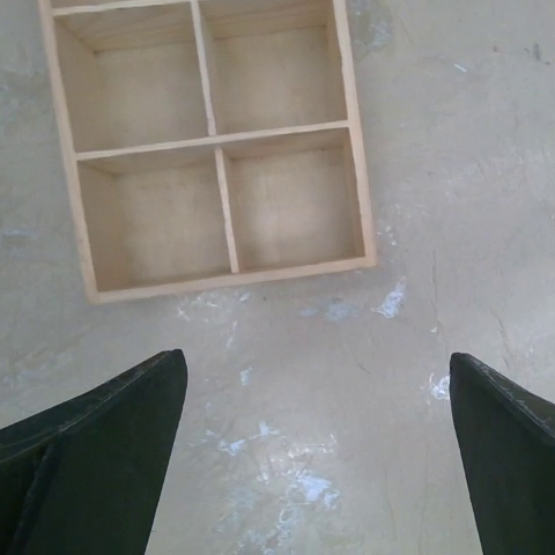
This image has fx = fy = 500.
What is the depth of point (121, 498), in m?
0.10
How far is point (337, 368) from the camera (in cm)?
33.4
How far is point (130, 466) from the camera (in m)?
0.11
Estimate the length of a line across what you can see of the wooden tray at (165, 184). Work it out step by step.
True span ≈ 15.8 cm
Edge pixels: (62, 152), (357, 115)
Span in the image = √((357 − 62)² + (152 − 115)²) = 297 px
